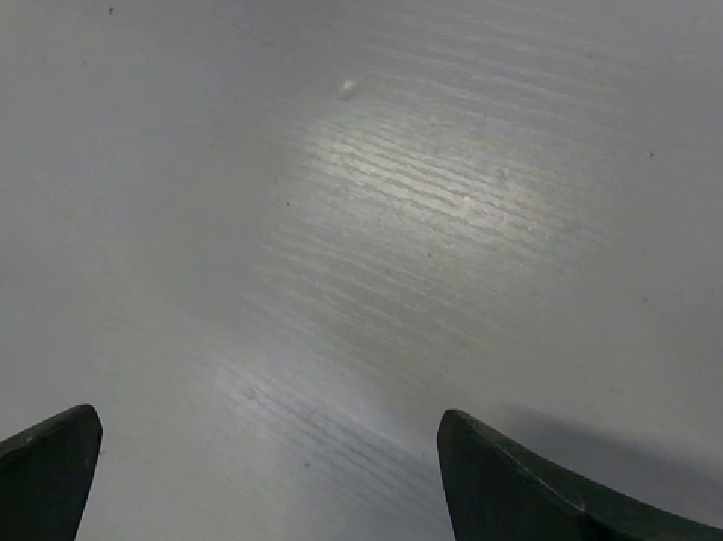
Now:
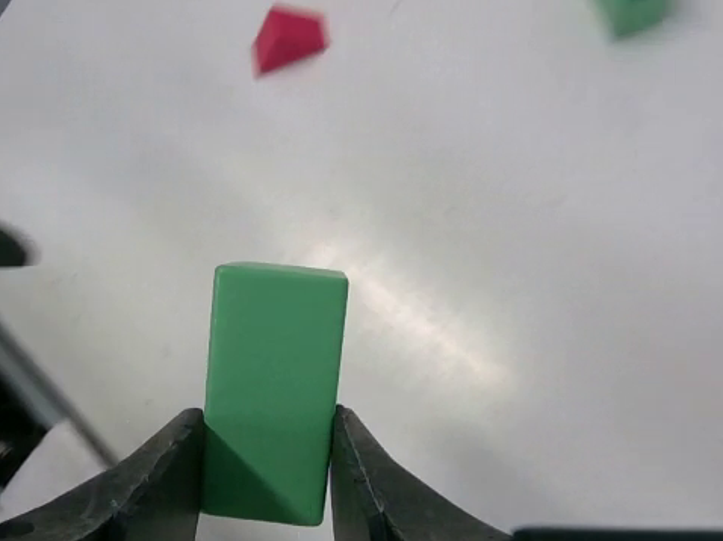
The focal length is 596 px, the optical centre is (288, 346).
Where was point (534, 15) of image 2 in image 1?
out of view
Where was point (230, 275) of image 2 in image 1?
moved
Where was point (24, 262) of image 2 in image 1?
moved
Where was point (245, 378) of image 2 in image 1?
moved
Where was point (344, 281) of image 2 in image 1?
moved
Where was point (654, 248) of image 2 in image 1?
out of view
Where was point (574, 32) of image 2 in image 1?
out of view
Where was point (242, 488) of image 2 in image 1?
moved
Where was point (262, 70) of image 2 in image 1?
out of view
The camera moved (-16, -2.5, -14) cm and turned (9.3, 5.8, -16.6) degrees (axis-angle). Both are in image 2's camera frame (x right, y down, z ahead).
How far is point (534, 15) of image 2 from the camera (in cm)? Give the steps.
Match in image 1: out of view, so can't triangulate
Estimated depth ≈ 38.2 cm
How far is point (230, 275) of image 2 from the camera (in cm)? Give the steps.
Match in image 1: it moved, so can't triangulate
Estimated depth ≈ 13.5 cm
